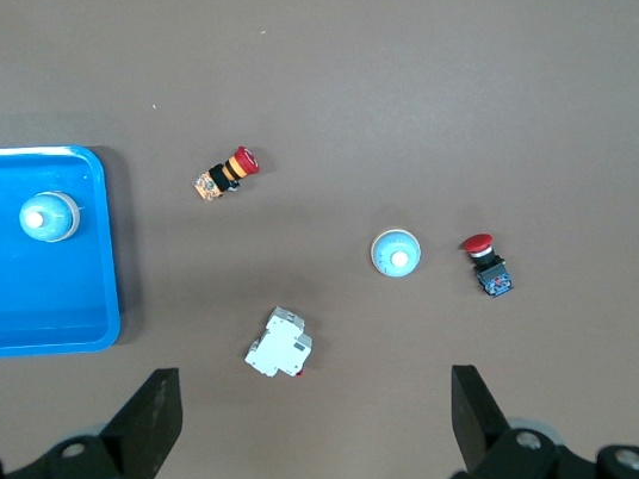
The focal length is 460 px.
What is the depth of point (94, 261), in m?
0.602
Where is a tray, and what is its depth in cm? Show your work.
Position in the image: (37, 298)
Edge pixels: (33, 148), (41, 354)
Apparent size = √((41 - 33)² + (354 - 148)²) = 206 px
Real size ≈ 26.1 cm
Depth = focal length × real size / apparent size = 460 × 26.1 / 206 = 58.3 cm
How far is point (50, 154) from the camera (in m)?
0.554
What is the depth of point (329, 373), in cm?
63.6
